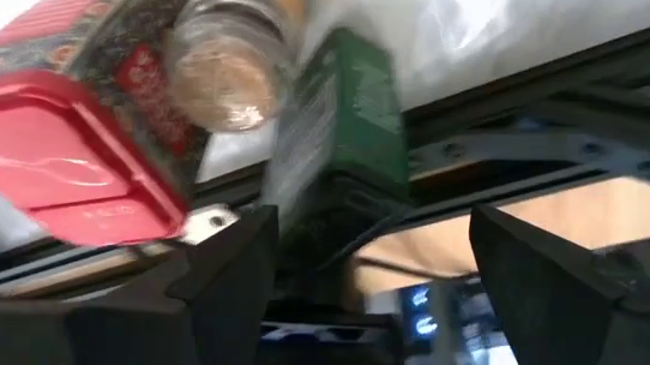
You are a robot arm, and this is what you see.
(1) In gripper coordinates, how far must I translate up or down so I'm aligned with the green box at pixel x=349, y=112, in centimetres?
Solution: up by 2.6 centimetres
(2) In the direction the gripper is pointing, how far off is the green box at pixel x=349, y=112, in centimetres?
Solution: 2.0 centimetres
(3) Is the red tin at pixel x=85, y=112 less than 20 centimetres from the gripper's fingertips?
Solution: yes
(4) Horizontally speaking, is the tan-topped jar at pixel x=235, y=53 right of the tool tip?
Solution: no
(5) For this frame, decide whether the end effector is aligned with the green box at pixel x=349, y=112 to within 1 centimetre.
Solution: no
